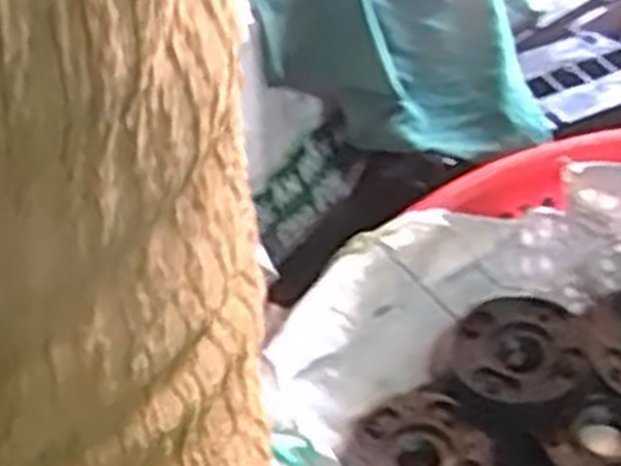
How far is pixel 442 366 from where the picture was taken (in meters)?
0.776

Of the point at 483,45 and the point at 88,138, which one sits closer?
the point at 88,138

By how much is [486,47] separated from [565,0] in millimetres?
166

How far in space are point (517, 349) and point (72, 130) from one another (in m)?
0.659

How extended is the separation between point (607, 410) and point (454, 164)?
208 mm

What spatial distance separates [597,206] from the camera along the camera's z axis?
749mm

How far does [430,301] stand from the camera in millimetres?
789

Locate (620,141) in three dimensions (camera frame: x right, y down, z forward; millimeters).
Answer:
(216, -64, 746)

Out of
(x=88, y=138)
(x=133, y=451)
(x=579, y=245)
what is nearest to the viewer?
(x=88, y=138)

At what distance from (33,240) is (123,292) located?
2.0 cm

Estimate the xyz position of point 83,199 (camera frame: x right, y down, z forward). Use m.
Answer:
(-0.031, -0.005, 0.153)

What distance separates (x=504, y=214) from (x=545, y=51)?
0.174m

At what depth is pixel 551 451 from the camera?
0.750m

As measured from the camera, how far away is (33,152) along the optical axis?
0.478 feet

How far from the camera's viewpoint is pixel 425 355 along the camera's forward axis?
2.577 feet

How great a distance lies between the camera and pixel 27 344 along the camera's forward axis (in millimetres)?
160

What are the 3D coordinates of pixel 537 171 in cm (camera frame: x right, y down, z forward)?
(15.8, -4.3, 74.9)

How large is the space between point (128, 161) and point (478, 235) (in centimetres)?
61.8

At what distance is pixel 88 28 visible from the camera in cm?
14.4

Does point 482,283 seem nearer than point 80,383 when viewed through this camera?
No

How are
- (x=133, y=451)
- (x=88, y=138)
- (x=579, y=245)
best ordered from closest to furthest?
(x=88, y=138)
(x=133, y=451)
(x=579, y=245)

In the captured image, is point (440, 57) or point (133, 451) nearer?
point (133, 451)

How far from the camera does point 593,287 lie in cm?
80.5
